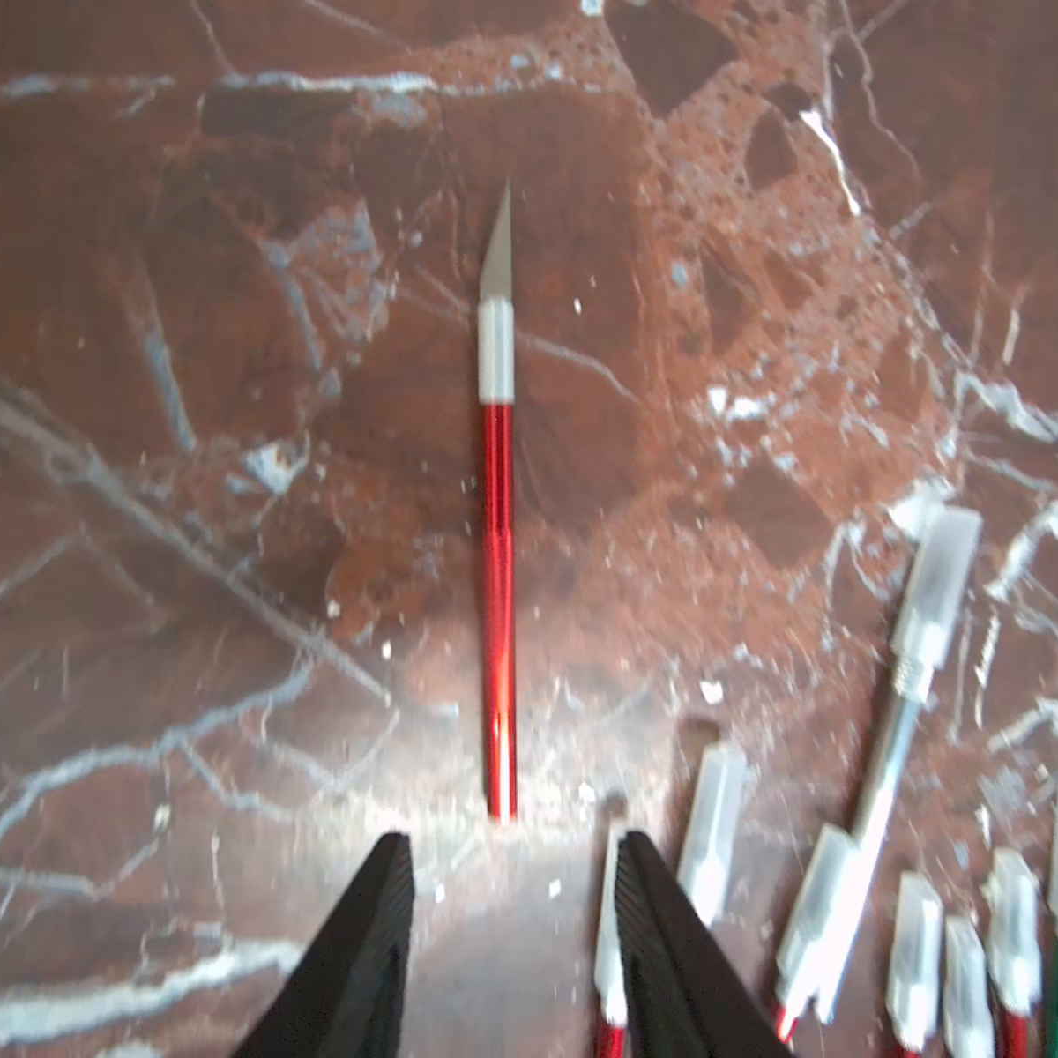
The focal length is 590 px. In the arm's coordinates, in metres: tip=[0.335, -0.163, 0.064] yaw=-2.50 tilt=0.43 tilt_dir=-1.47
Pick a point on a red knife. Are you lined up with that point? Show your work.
Red knife: pixel (498, 587)
Spot straight below the gripper: (463, 722)
Offset right in the picture ≈ 0.008 m
Offset up in the picture ≈ 0.033 m
Picture right, in the arm's axes = (cos(yaw), sin(yaw)) = (cos(-2.50), sin(-2.50)) = (-0.801, -0.598)
Picture up, in the arm's axes = (-sin(yaw), cos(yaw)) = (0.598, -0.801)
Move = offset right * picture right + offset up * picture up = 0.008 * (-0.801, -0.598) + 0.033 * (0.598, -0.801) = (0.013, -0.031) m
New position = tip + move = (0.335, -0.163) + (0.013, -0.031) = (0.348, -0.194) m
Length of the move = sqrt(0.013^2 + (-0.031)^2) = 0.034 m
Lined up (within 0.02 m)? 0.034 >= 0.02, so no
